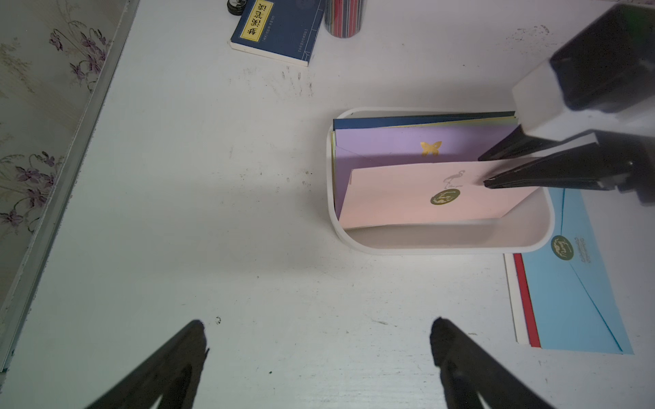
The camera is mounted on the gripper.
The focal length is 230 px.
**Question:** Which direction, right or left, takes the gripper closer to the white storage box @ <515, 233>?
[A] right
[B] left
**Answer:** A

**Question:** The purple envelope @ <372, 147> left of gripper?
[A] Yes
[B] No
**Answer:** B

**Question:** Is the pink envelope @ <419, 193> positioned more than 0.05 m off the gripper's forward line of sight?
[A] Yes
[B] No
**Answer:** A

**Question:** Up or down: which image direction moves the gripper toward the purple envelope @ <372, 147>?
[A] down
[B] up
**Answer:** B

